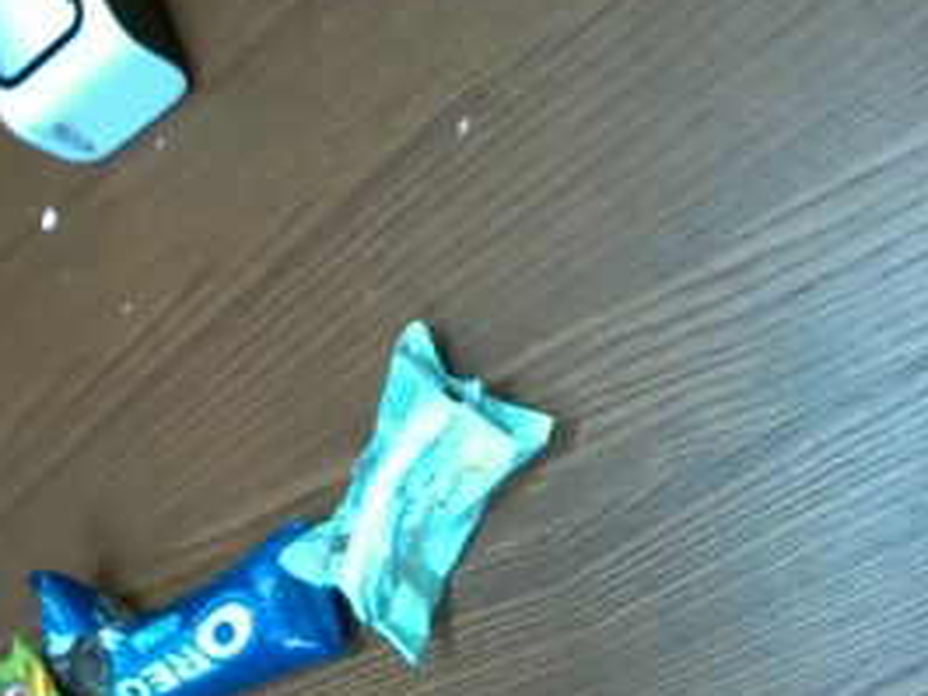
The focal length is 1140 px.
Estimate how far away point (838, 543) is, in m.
0.40
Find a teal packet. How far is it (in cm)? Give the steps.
Pixel: (453, 435)
Edges: (351, 604), (478, 382)
Size in pixels = √((478 − 351)² + (604 − 382)²) = 256 px
True size ≈ 10.5 cm
Distance from the camera = focal length × true size / size in pixels = 1140 × 10.5 / 256 = 46.8 cm
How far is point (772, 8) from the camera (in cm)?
44.5
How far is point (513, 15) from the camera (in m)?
0.51
